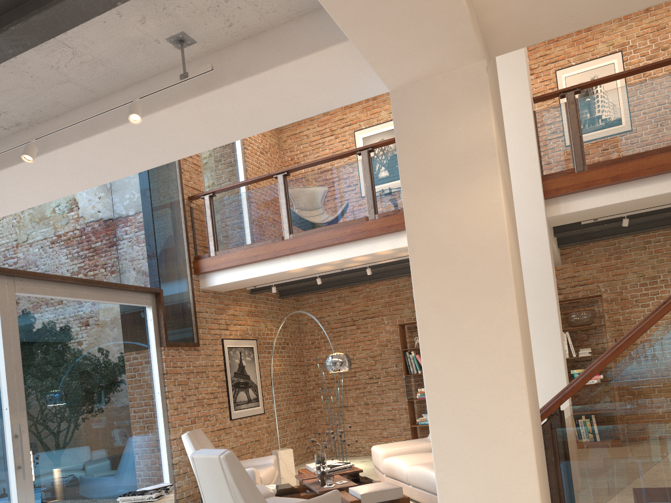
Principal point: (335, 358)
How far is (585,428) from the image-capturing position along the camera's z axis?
2811mm

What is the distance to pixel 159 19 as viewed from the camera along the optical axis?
2439 mm

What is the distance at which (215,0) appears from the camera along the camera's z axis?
7.74 ft

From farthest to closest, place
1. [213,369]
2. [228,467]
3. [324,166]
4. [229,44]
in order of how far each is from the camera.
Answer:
[324,166]
[213,369]
[228,467]
[229,44]

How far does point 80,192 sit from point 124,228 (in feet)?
2.12

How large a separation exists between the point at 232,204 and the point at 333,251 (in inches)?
64.4

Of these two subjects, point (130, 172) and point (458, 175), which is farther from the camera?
point (130, 172)

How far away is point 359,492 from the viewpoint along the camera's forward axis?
198 inches

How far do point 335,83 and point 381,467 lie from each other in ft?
16.3

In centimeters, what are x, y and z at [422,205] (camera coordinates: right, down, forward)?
(40, -70, 262)

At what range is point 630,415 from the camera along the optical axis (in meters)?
2.73

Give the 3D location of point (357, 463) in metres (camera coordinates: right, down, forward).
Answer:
(0.36, 1.72, 9.30)

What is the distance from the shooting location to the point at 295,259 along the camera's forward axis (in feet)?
23.9

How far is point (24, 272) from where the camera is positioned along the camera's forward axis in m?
5.38

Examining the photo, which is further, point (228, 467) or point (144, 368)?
point (144, 368)

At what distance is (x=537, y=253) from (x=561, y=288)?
3043 millimetres

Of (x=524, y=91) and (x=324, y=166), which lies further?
(x=324, y=166)

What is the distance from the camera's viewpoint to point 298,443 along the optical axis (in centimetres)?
992

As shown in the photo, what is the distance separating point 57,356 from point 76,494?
1415 millimetres

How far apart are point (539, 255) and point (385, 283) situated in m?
4.10

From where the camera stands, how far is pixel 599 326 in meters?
8.47

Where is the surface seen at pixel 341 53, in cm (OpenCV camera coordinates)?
(2, -135, 253)

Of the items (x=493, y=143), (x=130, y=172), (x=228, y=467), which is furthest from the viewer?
(x=228, y=467)
